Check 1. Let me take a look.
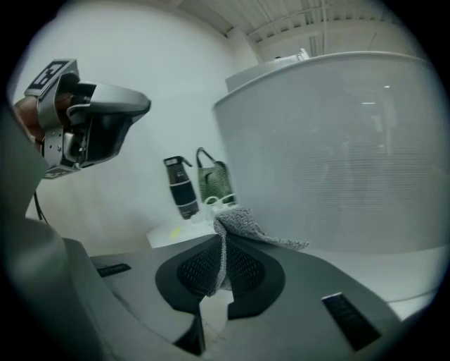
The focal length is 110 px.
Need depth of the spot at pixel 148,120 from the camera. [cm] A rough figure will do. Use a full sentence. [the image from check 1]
The spot at pixel 148,120 lies at roughly 40 cm from the camera.
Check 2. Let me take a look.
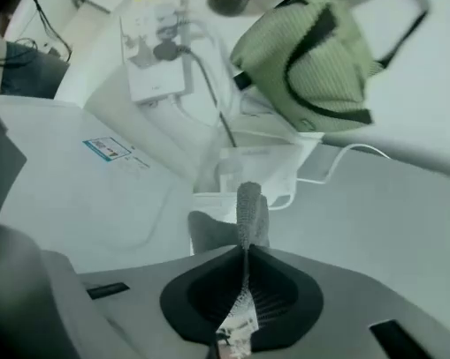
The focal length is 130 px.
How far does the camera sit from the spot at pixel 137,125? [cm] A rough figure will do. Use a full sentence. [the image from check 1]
The camera's distance to the spot at pixel 137,125 comes out to 37 cm.
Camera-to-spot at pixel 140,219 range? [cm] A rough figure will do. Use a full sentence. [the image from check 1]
In camera coordinates, the spot at pixel 140,219 has a depth of 36 cm.
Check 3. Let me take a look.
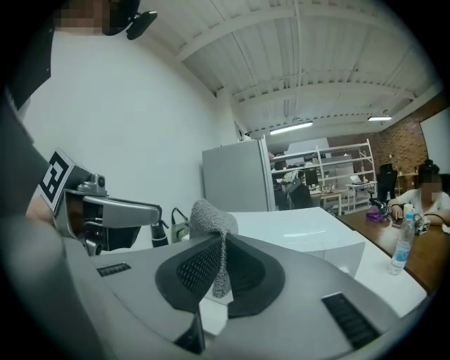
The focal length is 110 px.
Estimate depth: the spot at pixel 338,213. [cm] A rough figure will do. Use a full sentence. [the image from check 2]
The spot at pixel 338,213 has a depth from the camera of 29 cm.
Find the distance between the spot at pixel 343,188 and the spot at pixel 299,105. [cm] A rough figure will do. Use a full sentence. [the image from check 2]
The spot at pixel 299,105 lies at a distance from the spot at pixel 343,188 of about 28 cm.
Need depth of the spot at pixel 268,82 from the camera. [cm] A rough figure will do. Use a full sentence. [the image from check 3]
In camera coordinates, the spot at pixel 268,82 has a depth of 158 cm.
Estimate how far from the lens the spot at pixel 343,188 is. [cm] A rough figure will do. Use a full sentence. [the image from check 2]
The camera is separated from the spot at pixel 343,188 by 30 cm.
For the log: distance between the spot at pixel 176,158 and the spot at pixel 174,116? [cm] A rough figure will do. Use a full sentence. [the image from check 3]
The spot at pixel 174,116 lies at a distance from the spot at pixel 176,158 of about 42 cm.
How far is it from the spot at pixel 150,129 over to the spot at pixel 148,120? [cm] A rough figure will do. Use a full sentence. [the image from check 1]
The Euclidean distance from the spot at pixel 150,129 to the spot at pixel 148,120 measures 5 cm.
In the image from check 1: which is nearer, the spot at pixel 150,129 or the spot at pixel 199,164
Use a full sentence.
Between the spot at pixel 150,129 and the spot at pixel 199,164, the one closer to the camera is the spot at pixel 150,129.
